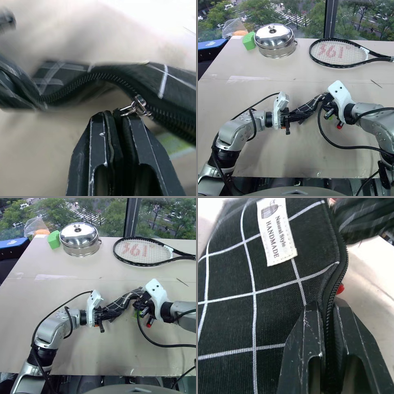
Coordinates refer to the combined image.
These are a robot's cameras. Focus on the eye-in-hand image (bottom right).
Question: What's the range from the camera to the surface at (x=310, y=297)?
Answer: 0.101 m

Question: From this vantage point, how far off is the pouch at (x=251, y=291)?
Answer: 0.127 m

Question: What's the z-distance of the surface at (x=296, y=335) from the camera?
Answer: 0.065 m

Question: Give me the direct distance from the surface at (x=310, y=297) to the pouch at (x=251, y=291).
Answer: 0.050 m

Question: Distance between the surface at (x=339, y=252) and the surface at (x=248, y=253) please
Answer: 0.079 m

